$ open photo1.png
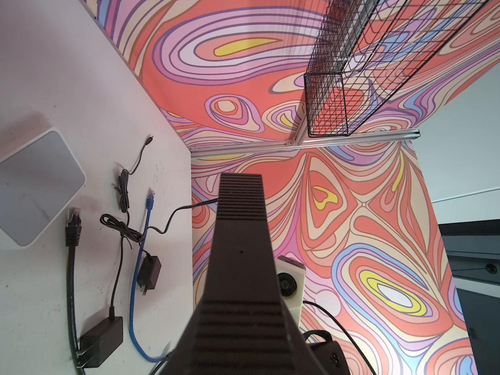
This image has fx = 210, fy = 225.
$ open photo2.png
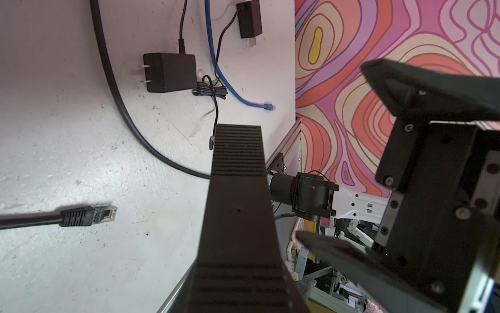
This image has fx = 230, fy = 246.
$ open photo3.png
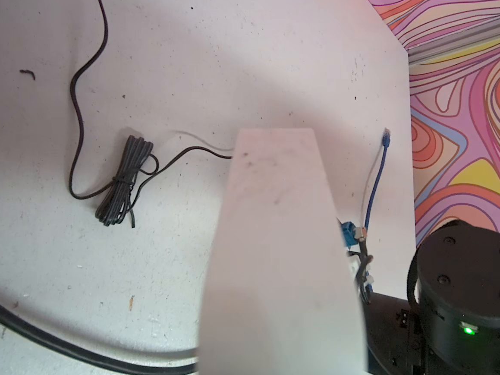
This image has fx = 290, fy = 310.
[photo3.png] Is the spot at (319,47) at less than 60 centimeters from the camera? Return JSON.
{"answer": true}
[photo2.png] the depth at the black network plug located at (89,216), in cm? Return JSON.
{"answer_cm": 18.3}
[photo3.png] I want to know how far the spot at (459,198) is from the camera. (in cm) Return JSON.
{"answer_cm": 66.2}
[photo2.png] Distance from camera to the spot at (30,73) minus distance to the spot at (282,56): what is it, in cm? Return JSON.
{"answer_cm": -41.0}
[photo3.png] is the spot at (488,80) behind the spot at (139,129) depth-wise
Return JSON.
{"answer": true}
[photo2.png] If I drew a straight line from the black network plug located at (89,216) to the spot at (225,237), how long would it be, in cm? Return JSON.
{"answer_cm": 16.8}
